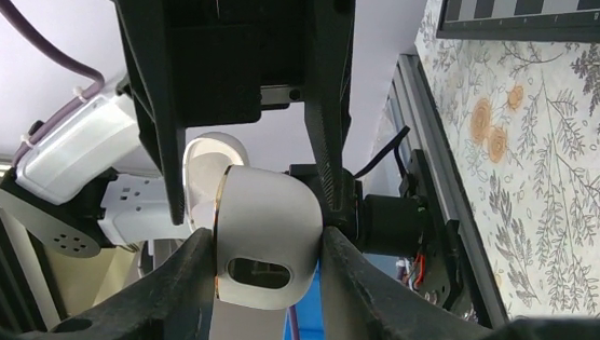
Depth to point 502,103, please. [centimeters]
37.1 cm.

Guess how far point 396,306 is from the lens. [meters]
0.082 m.

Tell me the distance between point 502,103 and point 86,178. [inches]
14.1 in.

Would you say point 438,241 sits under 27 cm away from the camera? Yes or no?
No.

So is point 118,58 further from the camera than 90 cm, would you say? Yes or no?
No.

